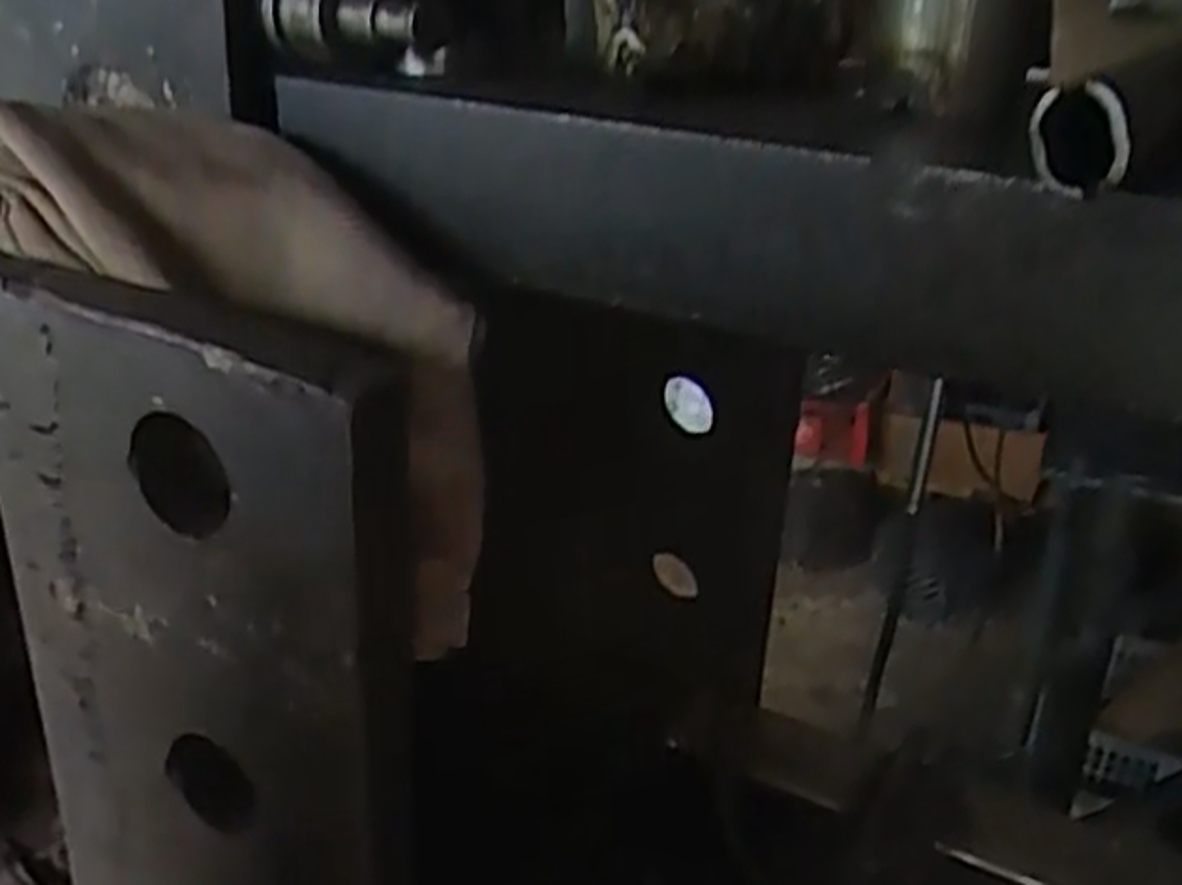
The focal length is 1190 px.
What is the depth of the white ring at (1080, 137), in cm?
22.3
